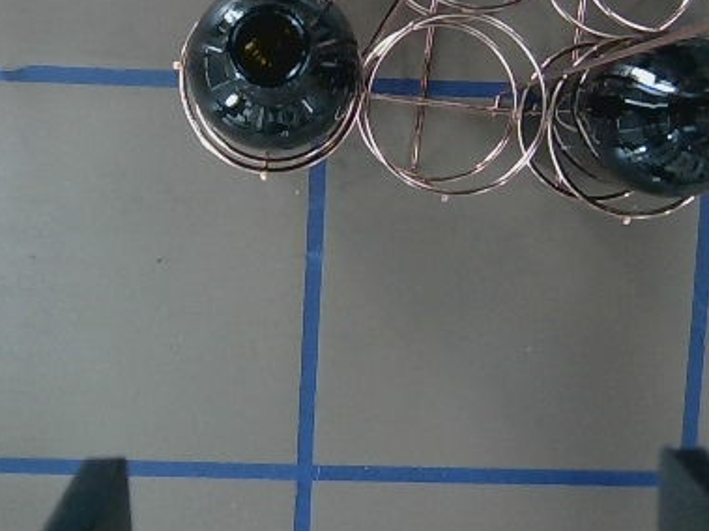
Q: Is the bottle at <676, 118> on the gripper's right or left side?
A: right
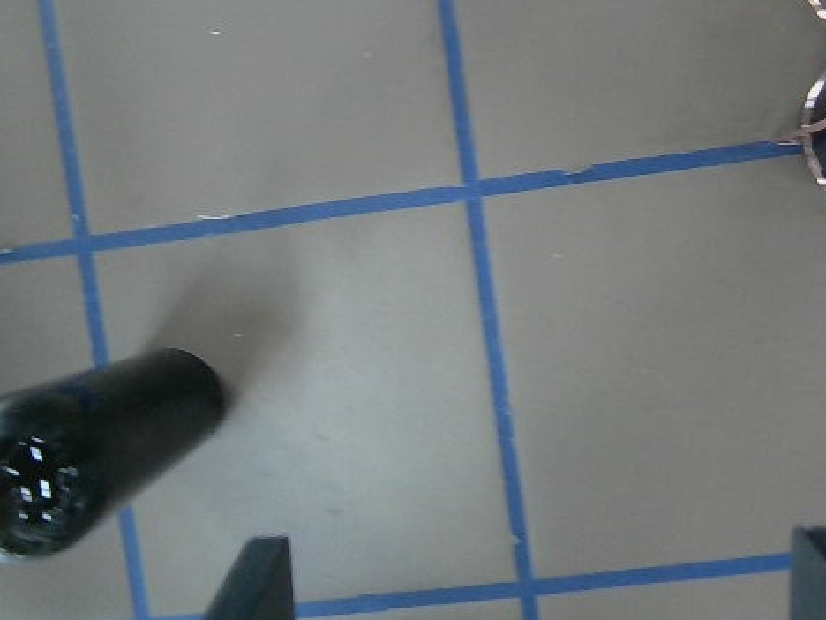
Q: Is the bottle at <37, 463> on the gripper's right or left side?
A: left
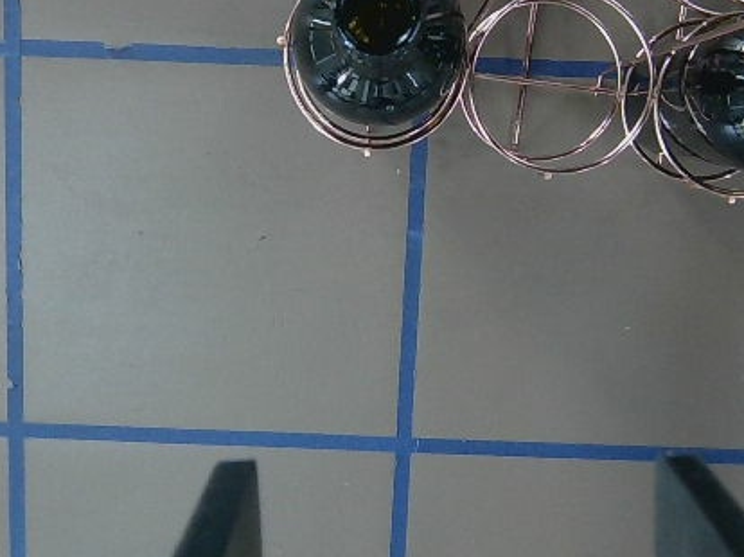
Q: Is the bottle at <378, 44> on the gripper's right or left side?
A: left
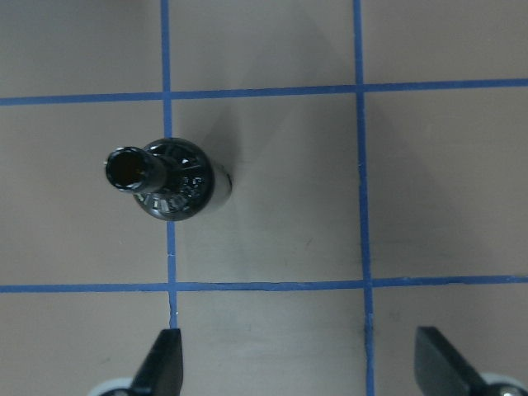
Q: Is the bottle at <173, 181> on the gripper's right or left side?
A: left
